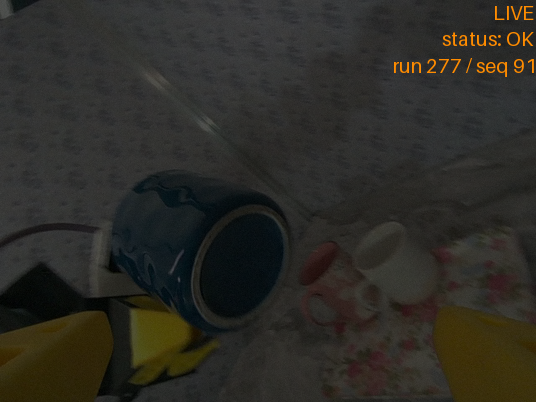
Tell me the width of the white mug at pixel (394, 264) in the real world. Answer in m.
0.118 metres
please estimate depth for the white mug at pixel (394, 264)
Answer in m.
0.430 metres
